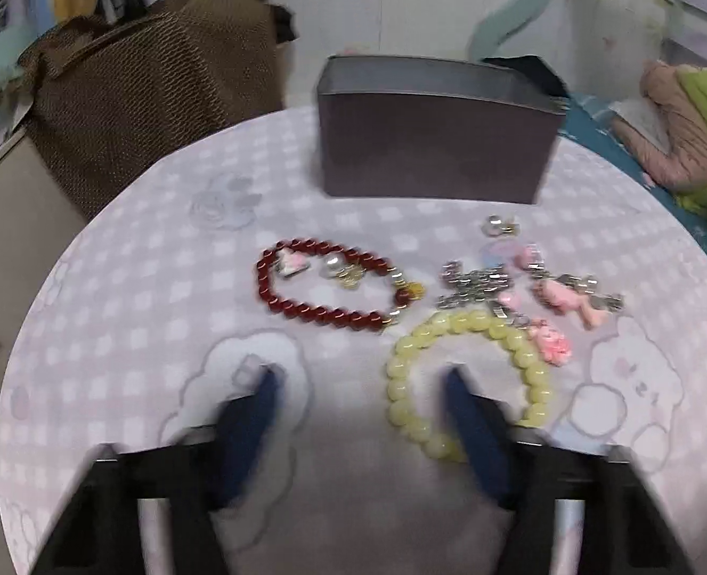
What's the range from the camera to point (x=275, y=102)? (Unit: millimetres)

794

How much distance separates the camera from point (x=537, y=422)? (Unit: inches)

4.3

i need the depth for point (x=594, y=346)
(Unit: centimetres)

12.8

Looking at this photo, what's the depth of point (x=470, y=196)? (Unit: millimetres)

190

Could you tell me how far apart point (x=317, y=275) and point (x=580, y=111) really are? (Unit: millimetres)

1572

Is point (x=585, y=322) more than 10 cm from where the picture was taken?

Yes.

